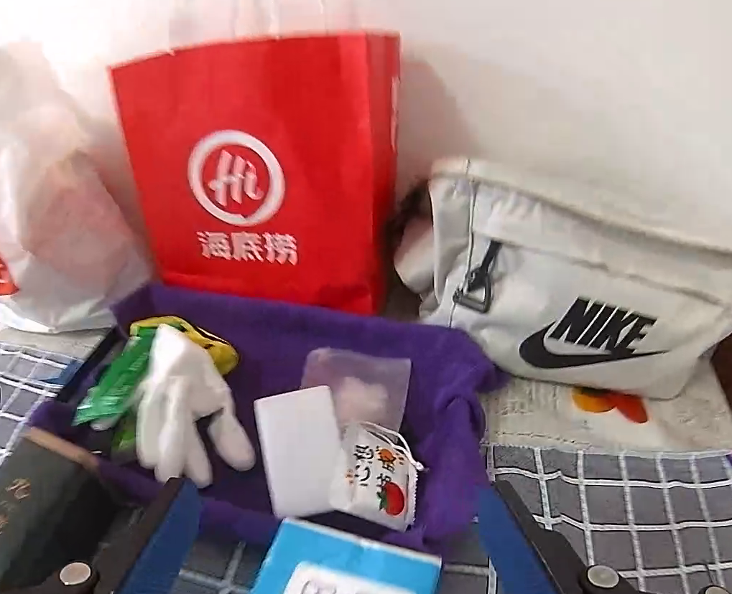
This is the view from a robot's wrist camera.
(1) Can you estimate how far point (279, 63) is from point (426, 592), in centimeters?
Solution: 35.0
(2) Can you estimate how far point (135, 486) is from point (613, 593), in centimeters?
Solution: 28.7
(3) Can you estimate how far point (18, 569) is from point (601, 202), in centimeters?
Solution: 49.1
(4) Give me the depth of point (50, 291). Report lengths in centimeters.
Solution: 36.7
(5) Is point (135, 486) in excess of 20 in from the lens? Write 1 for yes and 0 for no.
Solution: 0
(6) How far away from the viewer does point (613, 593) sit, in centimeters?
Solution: 5.8
